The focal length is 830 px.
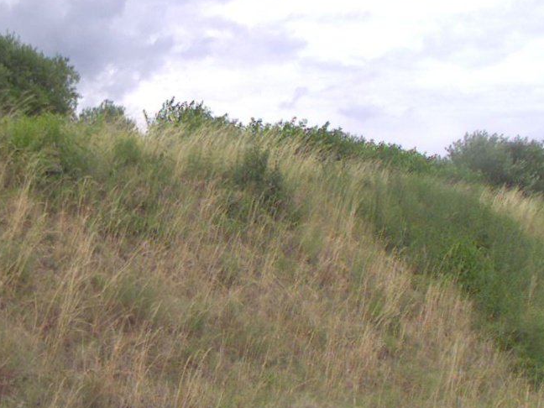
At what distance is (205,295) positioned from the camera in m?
9.56

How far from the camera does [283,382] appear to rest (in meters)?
8.81

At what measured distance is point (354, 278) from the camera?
12778 millimetres

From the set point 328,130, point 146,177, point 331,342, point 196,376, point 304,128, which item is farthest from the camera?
point 328,130

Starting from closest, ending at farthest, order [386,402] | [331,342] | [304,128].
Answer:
[386,402] < [331,342] < [304,128]

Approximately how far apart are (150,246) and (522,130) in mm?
52834

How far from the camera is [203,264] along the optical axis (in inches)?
419

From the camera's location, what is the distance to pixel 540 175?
56333 mm

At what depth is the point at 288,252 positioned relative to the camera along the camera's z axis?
1285 cm

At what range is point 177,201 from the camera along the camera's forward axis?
12.1m

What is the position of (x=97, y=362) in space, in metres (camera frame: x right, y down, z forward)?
(-1.62, 1.41, 7.57)

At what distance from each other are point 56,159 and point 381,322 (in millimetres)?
5172

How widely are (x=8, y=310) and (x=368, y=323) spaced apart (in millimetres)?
5557

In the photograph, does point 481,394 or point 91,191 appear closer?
point 91,191

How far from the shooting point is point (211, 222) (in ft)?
39.5

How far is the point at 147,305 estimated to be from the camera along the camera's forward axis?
8.72m

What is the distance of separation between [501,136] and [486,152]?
9.38 ft

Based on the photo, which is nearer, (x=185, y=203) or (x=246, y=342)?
(x=246, y=342)

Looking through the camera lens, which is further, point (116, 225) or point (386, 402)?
point (116, 225)

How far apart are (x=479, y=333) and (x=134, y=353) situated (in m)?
7.58

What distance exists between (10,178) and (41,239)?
1.18 m

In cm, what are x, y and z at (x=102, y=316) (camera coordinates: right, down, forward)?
(-171, 108, 819)

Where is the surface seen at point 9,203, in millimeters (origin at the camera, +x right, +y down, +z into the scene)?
(-3070, -22, 9490)
